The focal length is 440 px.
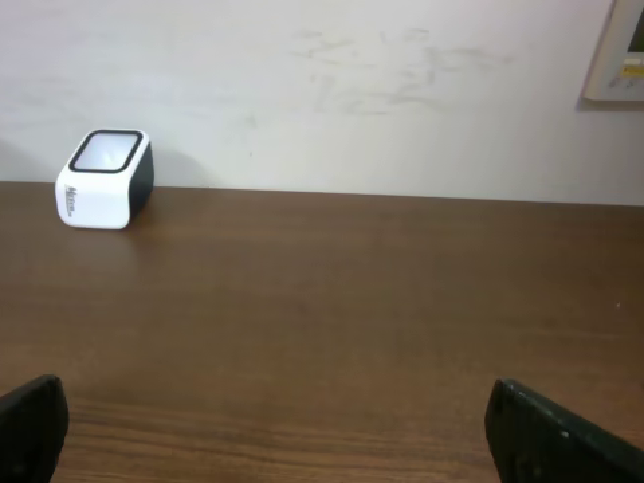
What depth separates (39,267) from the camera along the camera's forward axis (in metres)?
0.425

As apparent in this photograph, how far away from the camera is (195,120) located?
1.915 feet

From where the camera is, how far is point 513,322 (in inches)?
15.86

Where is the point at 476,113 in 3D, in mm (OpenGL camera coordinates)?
(200, 168, -591)

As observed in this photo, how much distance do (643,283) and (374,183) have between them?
1.056 ft

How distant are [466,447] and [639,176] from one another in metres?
0.537

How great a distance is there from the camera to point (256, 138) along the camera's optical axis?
59.9 centimetres

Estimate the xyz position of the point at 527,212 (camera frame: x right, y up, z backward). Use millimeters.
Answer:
(274, 39, -615)

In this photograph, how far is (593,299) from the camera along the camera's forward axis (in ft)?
1.457

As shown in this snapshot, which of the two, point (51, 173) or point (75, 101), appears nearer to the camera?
point (75, 101)

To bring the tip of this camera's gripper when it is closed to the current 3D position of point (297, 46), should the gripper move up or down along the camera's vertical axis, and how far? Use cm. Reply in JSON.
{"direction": "up", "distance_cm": 27.9}

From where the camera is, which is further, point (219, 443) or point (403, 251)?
point (403, 251)

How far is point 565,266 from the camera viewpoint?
1.623ft

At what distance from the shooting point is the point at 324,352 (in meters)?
0.350

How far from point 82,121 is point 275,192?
0.954 feet

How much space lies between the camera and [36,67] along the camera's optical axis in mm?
542

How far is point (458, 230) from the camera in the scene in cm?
55.8

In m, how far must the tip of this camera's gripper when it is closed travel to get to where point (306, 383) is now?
0.238

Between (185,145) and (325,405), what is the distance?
433mm

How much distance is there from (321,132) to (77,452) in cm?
46.7

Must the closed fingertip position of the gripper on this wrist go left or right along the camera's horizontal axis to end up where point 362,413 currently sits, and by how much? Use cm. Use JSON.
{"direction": "right", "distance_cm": 3.8}

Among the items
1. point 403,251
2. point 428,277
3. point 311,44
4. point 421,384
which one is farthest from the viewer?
point 311,44

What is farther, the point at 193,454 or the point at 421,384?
the point at 421,384

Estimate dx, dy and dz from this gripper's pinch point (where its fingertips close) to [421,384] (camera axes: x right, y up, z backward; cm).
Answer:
(8.3, -7.1, -23.5)

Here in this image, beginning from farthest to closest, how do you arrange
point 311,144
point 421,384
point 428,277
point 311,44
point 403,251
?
point 311,144, point 311,44, point 403,251, point 428,277, point 421,384

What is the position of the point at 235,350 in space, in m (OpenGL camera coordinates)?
(-0.070, -0.088, -0.343)

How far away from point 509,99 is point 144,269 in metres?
0.495
